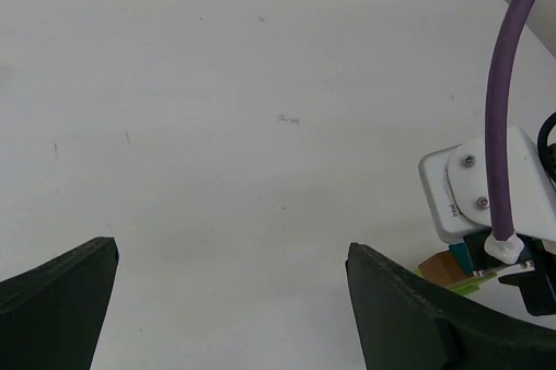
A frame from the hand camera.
Q1. Left or right: where is the tower at x=449, y=265 relative to the jaws?
A1. right

Q2. find the forward offset of the tower at x=449, y=265 from the fingertips along the gripper's axis
Answer in cm. Digits only.
A2. 8.6

